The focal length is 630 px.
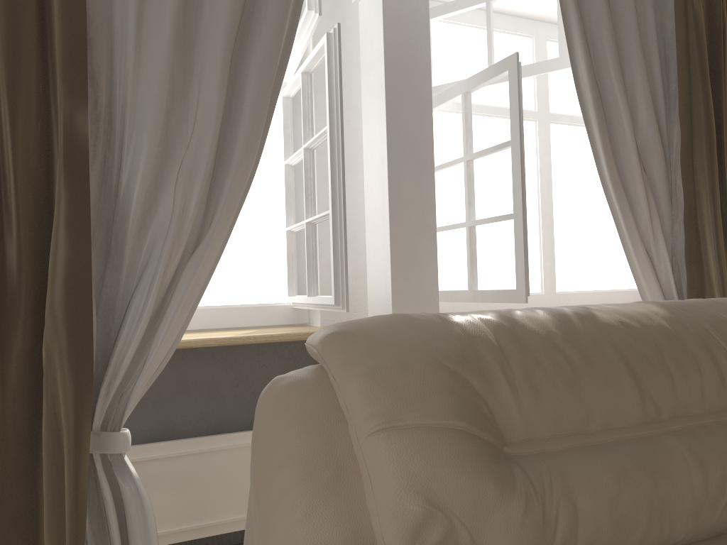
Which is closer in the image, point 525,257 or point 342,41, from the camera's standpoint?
point 525,257

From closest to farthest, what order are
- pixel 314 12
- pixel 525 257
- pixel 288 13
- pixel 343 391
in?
1. pixel 343 391
2. pixel 288 13
3. pixel 314 12
4. pixel 525 257

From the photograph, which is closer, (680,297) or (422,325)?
(422,325)

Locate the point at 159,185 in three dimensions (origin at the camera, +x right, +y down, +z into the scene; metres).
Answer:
(-0.53, -0.23, 1.65)

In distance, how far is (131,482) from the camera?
1549mm

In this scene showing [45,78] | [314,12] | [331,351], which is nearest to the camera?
[331,351]

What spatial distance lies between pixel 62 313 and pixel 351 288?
134cm

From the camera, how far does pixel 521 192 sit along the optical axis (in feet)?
7.46

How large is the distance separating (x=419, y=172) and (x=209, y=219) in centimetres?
93

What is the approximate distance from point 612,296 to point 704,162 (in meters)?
1.20

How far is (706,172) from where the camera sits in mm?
2314

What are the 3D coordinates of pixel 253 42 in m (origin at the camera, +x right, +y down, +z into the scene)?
(-0.30, -0.64, 1.75)

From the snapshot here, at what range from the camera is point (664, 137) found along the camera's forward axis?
2.40 meters

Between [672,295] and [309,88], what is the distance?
5.14 feet

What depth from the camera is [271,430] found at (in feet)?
3.79

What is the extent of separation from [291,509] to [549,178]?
2.60 metres

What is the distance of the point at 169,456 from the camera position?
2.17m

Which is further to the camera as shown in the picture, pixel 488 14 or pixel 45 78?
pixel 488 14

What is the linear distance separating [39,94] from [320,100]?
128cm

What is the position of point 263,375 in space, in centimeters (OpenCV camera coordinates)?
(-39, 40, 244)

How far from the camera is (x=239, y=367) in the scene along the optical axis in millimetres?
2402

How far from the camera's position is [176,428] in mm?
2295

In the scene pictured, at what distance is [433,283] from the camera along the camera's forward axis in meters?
2.36
